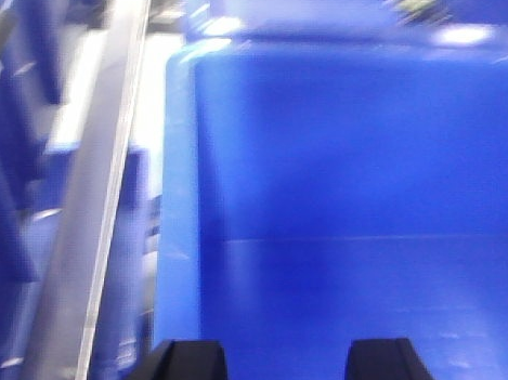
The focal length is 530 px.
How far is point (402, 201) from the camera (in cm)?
42.6
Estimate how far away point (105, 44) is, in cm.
59.9
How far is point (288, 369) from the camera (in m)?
0.370
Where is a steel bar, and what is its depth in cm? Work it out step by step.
Location: (87, 254)
Opposite edges: (62, 215), (114, 226)
Apparent size = √((114 − 62)² + (226 − 215)²) = 53 px
Physical size ≈ 4.1 cm
Depth = focal length × physical size ÷ apparent size = 530 × 4.1 ÷ 53 = 41.0 cm
